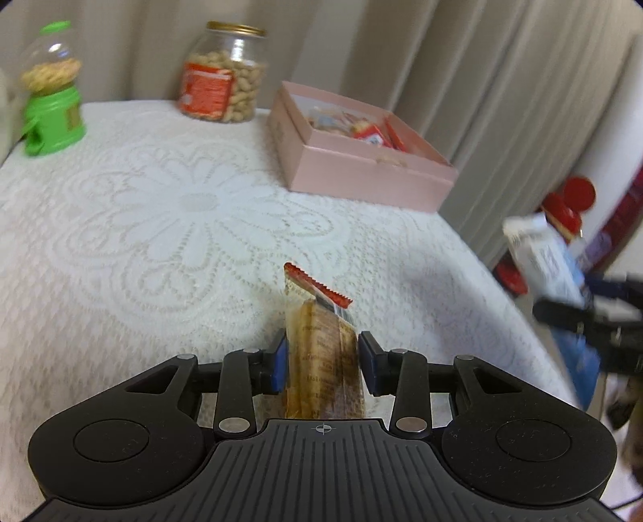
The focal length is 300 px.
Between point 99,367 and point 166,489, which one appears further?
point 99,367

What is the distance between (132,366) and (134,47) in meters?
0.464

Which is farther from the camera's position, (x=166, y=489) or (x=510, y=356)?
(x=510, y=356)

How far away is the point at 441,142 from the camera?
568 millimetres

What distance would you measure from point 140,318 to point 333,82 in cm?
51.3

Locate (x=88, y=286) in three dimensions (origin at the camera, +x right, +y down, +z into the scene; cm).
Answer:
(-14.5, 1.4, 14.3)

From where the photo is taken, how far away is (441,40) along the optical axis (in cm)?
39.6

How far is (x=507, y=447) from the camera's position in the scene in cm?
4.6

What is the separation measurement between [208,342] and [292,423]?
0.109 metres

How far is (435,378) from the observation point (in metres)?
0.087

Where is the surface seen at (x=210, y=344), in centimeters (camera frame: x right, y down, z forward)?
(-6.2, 4.5, 15.4)

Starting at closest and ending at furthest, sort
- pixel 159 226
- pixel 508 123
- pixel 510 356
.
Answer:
1. pixel 159 226
2. pixel 510 356
3. pixel 508 123

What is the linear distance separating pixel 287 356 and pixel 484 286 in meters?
0.254

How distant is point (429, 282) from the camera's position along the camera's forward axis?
262 mm

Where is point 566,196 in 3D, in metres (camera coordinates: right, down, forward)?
(1.165, -0.323, 1.059)

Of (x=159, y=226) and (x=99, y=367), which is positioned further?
(x=159, y=226)

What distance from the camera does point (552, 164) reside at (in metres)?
0.869

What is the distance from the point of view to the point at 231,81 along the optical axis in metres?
0.320

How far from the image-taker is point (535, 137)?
677 mm

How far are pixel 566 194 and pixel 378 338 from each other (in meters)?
1.472

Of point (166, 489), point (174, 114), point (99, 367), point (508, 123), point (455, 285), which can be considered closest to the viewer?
point (166, 489)

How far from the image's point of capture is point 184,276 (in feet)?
0.586

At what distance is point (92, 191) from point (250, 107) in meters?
0.261
